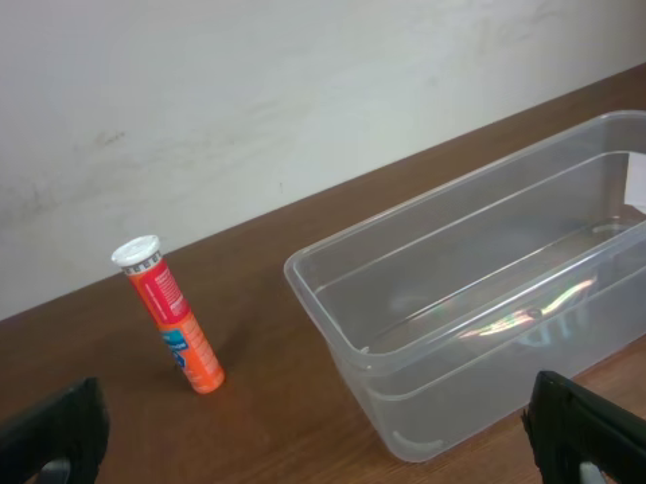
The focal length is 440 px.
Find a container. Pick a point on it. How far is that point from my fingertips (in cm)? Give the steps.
Where the fingertips would meet: at (317, 397), depth: about 9.5 cm
Container: at (489, 287), depth: about 36.9 cm
Forward = object depth - fingertip depth = 36.9 - 9.5 = 27.4 cm
Right of the fingertips: about 14.3 cm
Down from the fingertips: about 0.4 cm
Straight-line distance = sqrt(forward^2 + right^2 + down^2) = sqrt(27.4^2 + 14.3^2 + 0.4^2) = 30.9 cm
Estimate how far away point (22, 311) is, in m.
0.583
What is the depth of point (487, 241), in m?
0.365
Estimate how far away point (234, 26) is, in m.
0.528
